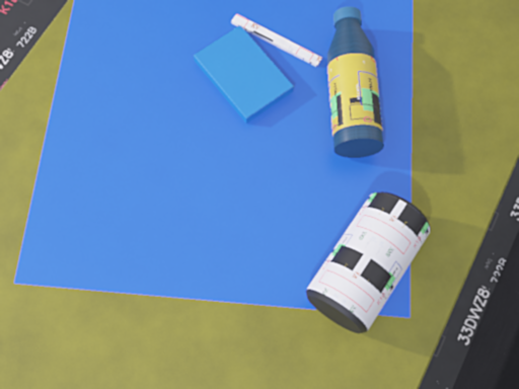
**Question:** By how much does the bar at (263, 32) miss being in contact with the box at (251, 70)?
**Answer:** 4 millimeters

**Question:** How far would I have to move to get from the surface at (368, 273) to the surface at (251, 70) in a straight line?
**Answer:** 260 millimeters

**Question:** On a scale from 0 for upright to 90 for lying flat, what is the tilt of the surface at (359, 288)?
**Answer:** 80 degrees

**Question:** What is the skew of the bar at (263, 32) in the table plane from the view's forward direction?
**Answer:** 61 degrees

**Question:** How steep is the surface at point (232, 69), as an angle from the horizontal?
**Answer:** 0 degrees

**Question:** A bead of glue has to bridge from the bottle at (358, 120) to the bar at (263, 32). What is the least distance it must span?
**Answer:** 11 millimeters

